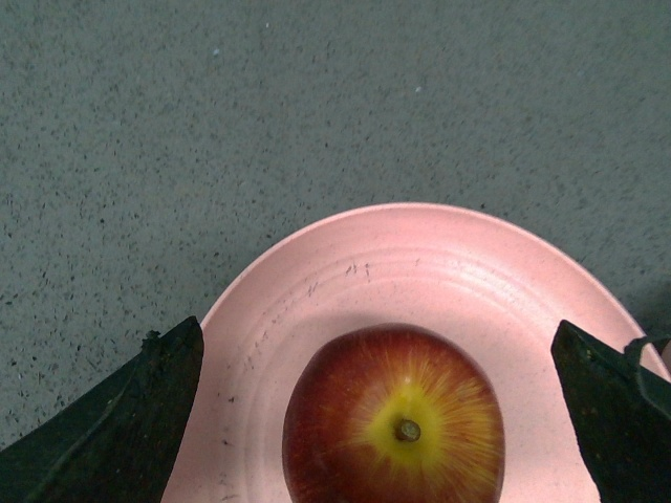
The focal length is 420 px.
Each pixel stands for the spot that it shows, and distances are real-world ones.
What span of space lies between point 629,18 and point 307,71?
269 millimetres

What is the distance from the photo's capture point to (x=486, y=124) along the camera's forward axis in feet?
0.903

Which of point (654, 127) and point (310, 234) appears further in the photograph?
point (654, 127)

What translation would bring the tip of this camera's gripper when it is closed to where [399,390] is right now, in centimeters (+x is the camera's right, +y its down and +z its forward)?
(1.0, 2.2, 2.8)

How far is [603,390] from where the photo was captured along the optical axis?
0.272 feet

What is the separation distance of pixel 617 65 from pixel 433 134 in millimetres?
167

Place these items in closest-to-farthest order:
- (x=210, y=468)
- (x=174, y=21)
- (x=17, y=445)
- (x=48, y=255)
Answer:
1. (x=17, y=445)
2. (x=210, y=468)
3. (x=48, y=255)
4. (x=174, y=21)

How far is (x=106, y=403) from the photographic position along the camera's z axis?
0.070 metres

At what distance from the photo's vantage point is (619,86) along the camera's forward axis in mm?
301

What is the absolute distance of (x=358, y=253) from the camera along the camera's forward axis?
0.688 ft

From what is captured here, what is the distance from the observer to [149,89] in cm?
26.5

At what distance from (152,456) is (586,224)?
0.849 ft

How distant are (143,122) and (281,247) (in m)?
0.136

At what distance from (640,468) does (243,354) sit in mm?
152

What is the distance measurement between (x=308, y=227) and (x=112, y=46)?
7.95 inches

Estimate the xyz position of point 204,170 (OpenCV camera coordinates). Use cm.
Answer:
(-7.6, -5.1, 24.3)

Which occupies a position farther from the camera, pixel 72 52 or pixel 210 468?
pixel 72 52

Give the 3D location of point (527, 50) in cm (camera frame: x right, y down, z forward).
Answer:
(14.4, -15.4, 30.8)

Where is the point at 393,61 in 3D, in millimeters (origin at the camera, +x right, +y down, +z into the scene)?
(41, -138, 291)

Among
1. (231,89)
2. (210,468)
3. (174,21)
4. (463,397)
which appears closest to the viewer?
(463,397)

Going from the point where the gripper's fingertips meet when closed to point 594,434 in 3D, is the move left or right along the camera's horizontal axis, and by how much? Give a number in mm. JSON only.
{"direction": "right", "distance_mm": 44}

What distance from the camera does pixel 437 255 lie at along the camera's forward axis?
21.5cm

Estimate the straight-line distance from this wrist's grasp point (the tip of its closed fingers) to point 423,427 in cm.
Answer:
4.2

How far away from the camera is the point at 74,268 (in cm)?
21.4

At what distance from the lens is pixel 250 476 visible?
0.177 metres

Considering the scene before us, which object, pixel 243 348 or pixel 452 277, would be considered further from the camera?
pixel 452 277

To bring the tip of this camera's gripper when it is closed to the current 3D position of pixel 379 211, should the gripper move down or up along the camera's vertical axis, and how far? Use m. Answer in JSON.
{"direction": "up", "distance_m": 0.042}
